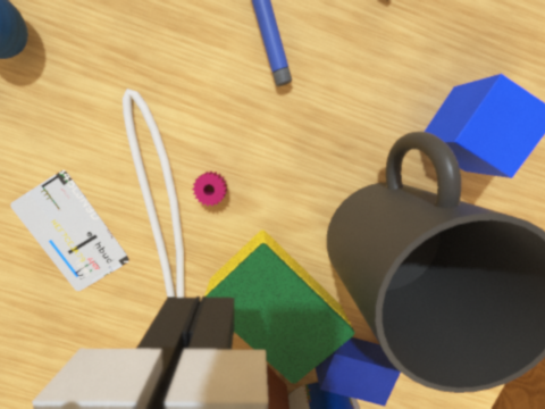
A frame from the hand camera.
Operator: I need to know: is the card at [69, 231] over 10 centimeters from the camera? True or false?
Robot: True.
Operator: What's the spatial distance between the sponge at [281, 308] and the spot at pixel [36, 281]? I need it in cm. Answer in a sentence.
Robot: I get 20.1 centimeters.
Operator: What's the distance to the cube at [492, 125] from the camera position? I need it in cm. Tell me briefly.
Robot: 18.8 centimeters from the camera.
